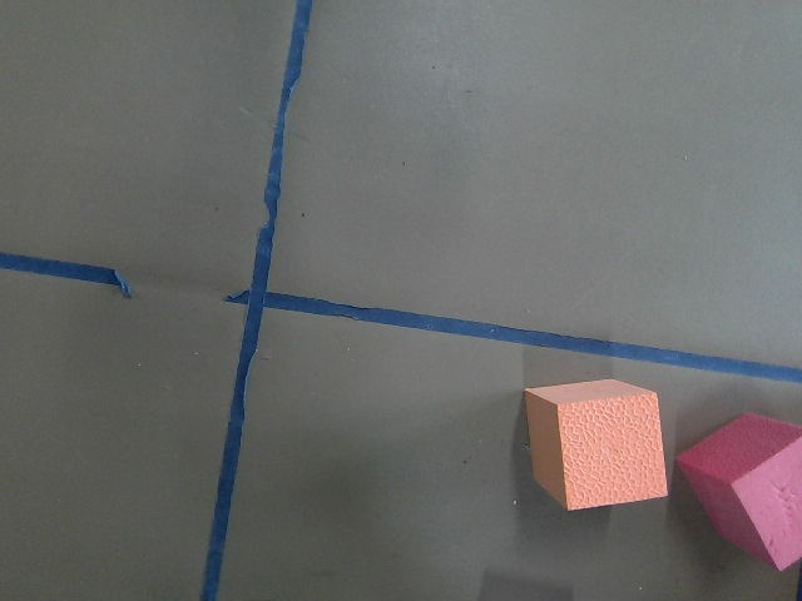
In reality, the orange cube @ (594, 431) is 77 mm wide.
